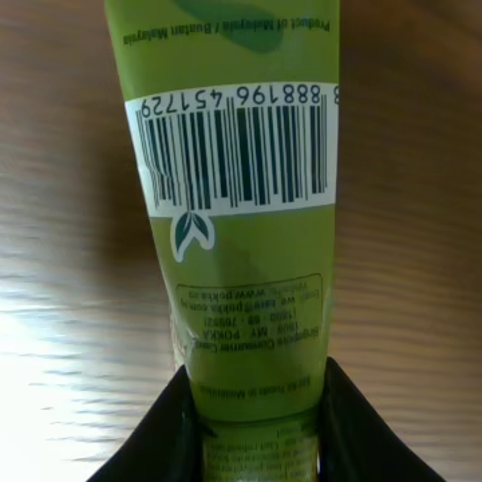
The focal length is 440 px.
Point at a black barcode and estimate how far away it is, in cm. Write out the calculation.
Position in the image: (233, 155)
Opposite edges: (231, 98), (238, 206)
Size in pixels = √((238 − 231)² + (206 − 98)²) = 108 px
Real size ≈ 1.6 cm
Depth = focal length × real size ÷ size in pixels = 440 × 1.6 ÷ 108 = 6.5 cm
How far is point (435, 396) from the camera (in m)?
0.173
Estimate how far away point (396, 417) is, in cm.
16.8
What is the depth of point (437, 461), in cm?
17.9
